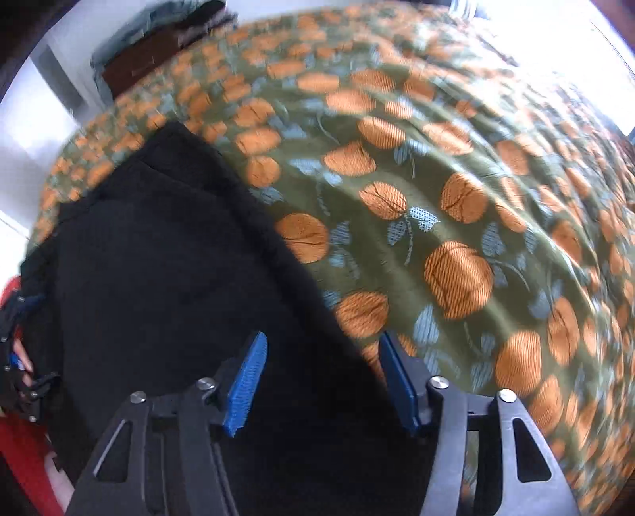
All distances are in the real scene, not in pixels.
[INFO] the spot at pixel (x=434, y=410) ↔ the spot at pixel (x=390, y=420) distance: 0.05m
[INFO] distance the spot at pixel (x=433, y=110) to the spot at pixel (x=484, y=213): 0.11m
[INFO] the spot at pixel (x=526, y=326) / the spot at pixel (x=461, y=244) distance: 0.07m
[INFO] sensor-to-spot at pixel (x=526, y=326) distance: 0.11m
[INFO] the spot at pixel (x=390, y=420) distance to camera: 0.10m
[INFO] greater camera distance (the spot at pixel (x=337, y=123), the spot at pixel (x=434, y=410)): the spot at pixel (x=337, y=123)
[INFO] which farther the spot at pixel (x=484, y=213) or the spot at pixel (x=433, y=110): the spot at pixel (x=433, y=110)
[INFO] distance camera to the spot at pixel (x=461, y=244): 0.13m
